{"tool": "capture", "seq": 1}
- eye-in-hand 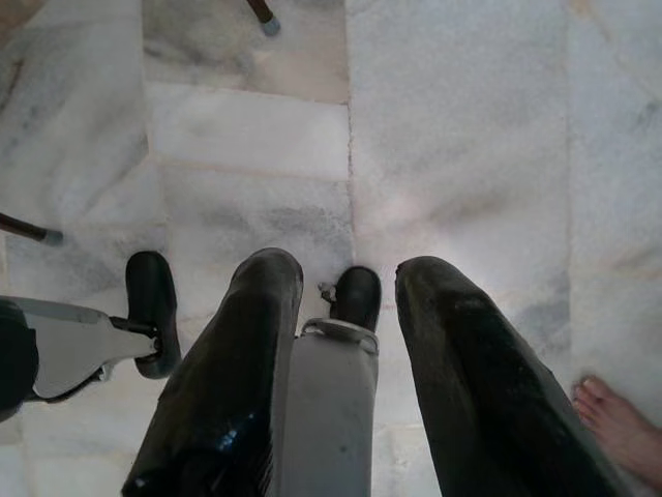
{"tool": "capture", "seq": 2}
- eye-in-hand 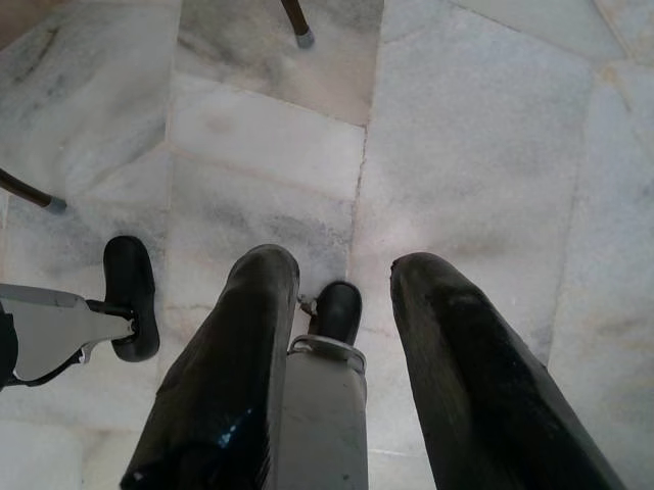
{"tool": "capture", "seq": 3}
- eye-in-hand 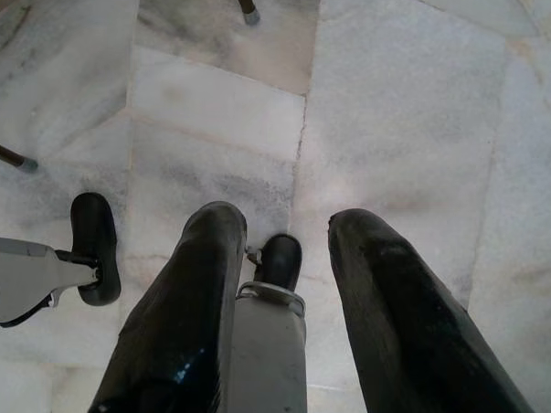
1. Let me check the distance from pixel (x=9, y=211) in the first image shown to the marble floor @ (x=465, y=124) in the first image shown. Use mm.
717 mm
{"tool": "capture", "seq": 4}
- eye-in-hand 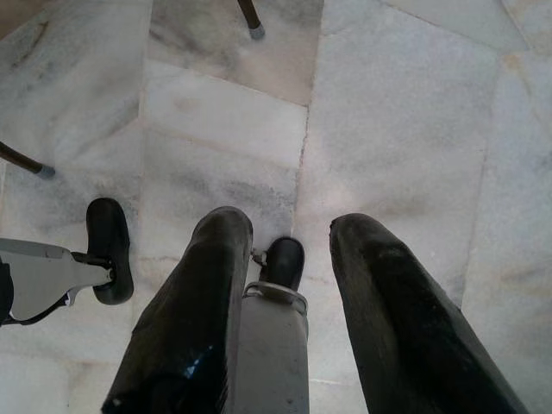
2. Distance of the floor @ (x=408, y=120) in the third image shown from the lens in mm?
624 mm
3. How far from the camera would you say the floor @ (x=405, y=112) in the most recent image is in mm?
625 mm
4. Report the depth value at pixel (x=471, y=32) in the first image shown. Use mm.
616 mm
